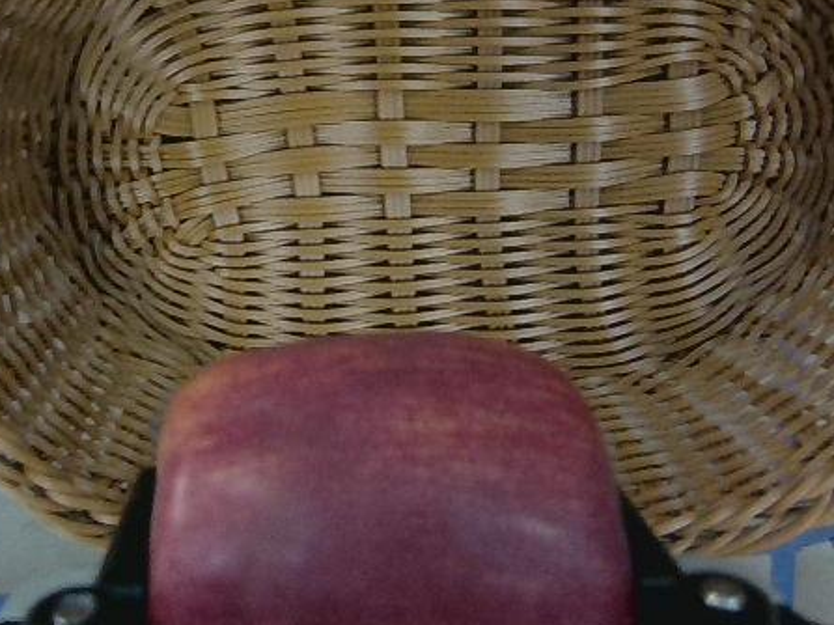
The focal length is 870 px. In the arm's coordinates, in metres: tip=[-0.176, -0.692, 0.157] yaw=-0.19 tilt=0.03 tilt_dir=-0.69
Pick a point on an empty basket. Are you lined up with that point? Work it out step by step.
Empty basket: pixel (394, 157)
Going straight down, the gripper lands at: (368, 504)
Gap right in the picture ≈ 0.023 m
Gap up in the picture ≈ 0.052 m
Picture right, in the arm's axes = (cos(yaw), sin(yaw)) = (cos(-0.19), sin(-0.19)) = (0.982, -0.189)
Picture up, in the arm's axes = (-sin(yaw), cos(yaw)) = (0.189, 0.982)
Move = gap right × picture right + gap up × picture up = 0.023 × (0.982, -0.189) + 0.052 × (0.189, 0.982) = (0.032, 0.047) m
Goal = tip + move = (-0.176, -0.692) + (0.032, 0.047) = (-0.144, -0.645) m
Distance to move = √(0.032² + 0.047²) = 0.057 m
Lined up (within 0.02 m)? 0.057 ≥ 0.02, so no
